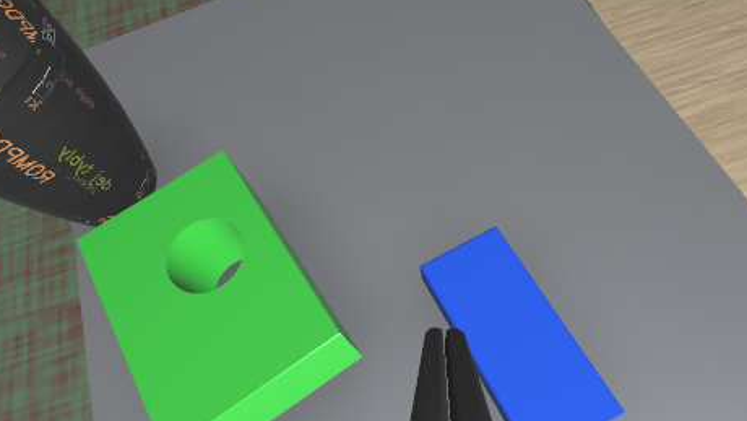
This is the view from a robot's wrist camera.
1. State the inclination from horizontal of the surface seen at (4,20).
Around 87 degrees
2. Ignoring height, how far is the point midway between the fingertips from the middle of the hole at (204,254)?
Around 120 mm
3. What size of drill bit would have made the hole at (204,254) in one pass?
Around 36 mm
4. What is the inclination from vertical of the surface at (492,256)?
Around 90 degrees
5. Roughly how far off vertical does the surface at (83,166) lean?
Around 8 degrees
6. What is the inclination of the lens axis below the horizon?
Around 61 degrees
